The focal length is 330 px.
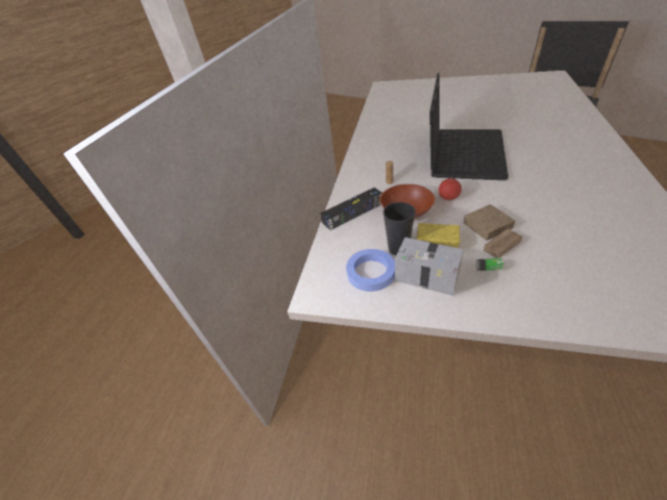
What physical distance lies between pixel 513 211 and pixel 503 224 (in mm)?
98

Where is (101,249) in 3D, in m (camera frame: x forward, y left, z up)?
(2.305, 1.601, 0.004)

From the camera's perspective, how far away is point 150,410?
1430 mm

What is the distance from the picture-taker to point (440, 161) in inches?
41.68

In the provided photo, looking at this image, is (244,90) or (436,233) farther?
(244,90)

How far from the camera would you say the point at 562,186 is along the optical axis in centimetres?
91.4

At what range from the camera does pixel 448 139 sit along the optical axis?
116.0 centimetres

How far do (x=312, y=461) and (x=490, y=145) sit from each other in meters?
1.271

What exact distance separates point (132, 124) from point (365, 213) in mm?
574

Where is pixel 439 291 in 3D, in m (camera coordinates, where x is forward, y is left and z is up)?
(0.706, -0.224, -0.087)

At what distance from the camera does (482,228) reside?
0.798 meters

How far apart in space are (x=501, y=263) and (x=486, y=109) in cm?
87.3

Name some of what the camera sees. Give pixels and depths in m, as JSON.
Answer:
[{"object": "cup", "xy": [398, 228], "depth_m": 0.731}, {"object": "laptop", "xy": [465, 149], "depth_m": 1.095}, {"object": "sponge", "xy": [439, 233], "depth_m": 0.786}, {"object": "box", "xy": [351, 208], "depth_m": 0.898}]

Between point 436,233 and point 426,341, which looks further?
point 426,341

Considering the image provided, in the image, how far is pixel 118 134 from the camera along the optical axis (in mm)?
590

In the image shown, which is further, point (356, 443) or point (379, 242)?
point (356, 443)

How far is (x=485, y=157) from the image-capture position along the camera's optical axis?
104.6cm

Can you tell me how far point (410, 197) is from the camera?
942 mm
